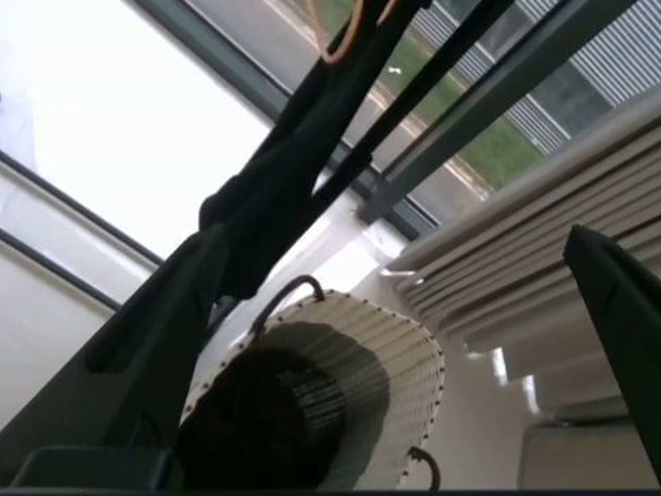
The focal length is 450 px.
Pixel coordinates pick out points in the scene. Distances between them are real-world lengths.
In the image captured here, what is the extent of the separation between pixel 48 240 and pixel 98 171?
0.203 m

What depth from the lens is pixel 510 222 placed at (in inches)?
42.91

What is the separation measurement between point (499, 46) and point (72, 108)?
3.480 feet

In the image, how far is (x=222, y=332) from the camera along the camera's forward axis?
3.558 feet

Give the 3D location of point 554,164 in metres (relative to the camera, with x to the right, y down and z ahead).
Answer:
(0.522, -0.194, 1.001)

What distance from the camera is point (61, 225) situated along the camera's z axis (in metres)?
1.010

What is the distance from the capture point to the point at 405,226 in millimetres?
1407

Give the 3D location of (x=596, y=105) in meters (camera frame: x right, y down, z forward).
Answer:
(0.637, -0.341, 1.016)

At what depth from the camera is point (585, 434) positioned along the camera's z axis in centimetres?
125.3

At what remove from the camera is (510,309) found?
4.026ft

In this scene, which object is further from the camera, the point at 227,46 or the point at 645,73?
the point at 227,46

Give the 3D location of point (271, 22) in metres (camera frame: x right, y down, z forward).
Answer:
(-0.158, -0.621, 1.238)

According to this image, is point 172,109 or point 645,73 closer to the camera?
point 645,73

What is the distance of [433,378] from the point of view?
827 millimetres

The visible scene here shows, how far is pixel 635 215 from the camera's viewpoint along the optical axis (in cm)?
97.3

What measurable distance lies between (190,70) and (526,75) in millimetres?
930

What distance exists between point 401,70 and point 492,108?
294 millimetres

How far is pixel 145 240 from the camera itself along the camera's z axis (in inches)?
42.54

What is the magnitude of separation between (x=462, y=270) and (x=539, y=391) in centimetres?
54.2

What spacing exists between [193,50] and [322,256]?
2.377 ft
